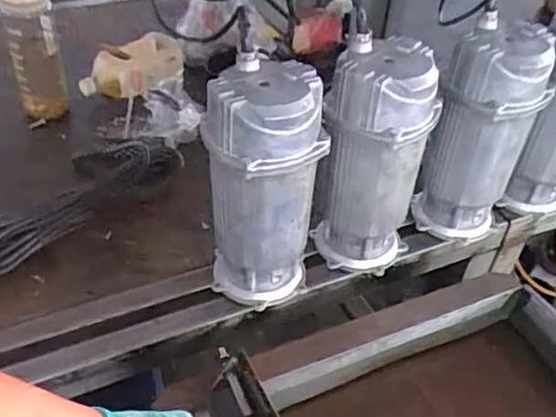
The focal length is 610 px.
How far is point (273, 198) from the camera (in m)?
0.688
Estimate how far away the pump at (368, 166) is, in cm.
80.2
